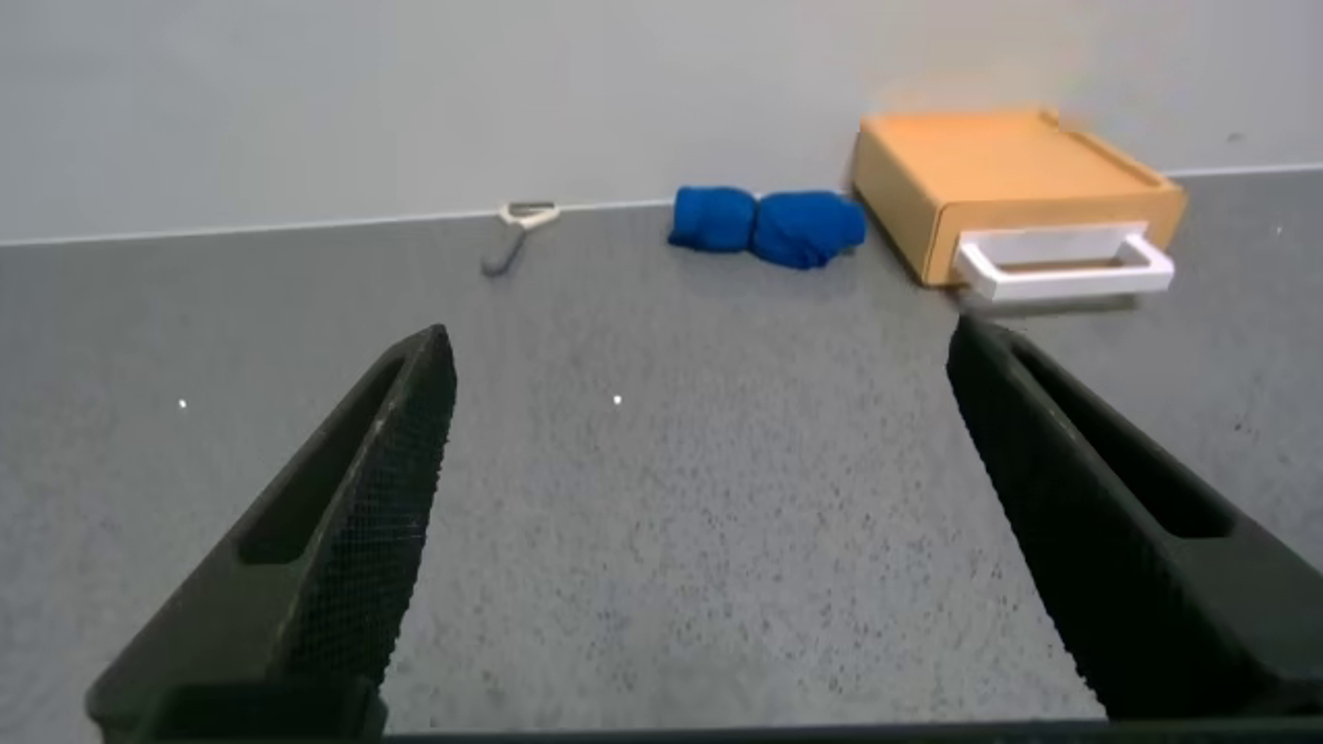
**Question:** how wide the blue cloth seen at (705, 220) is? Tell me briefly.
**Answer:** Best guess: 7.1 cm.

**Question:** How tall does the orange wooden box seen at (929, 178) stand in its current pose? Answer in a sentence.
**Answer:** It stands 7.9 cm high.

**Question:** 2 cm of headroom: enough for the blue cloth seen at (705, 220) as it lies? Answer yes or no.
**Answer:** No

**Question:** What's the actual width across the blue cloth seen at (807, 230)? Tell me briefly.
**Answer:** 9.6 cm or so.

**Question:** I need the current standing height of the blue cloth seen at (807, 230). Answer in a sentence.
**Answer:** Its top is 4.6 cm up.

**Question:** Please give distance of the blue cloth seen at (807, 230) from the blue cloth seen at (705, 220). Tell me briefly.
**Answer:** ~9.0 cm

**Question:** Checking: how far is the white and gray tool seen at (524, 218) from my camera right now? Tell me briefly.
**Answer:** 68.8 cm.

